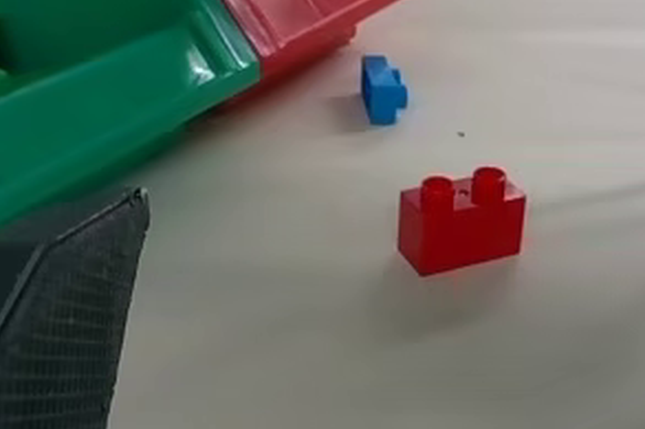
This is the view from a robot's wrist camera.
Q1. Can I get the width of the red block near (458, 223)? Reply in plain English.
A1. Measured across, the red block near (458, 223) comes to 0.02 m.

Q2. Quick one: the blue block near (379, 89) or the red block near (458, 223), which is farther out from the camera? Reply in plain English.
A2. Between the blue block near (379, 89) and the red block near (458, 223), the one that lies farther from the camera is the blue block.

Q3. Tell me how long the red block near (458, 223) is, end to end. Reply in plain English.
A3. The real-world length of the red block near (458, 223) comes to approximately 0.04 m.

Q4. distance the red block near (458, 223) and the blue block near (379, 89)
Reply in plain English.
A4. The real-world distance between the red block near (458, 223) and the blue block near (379, 89) is approximately 0.10 m.

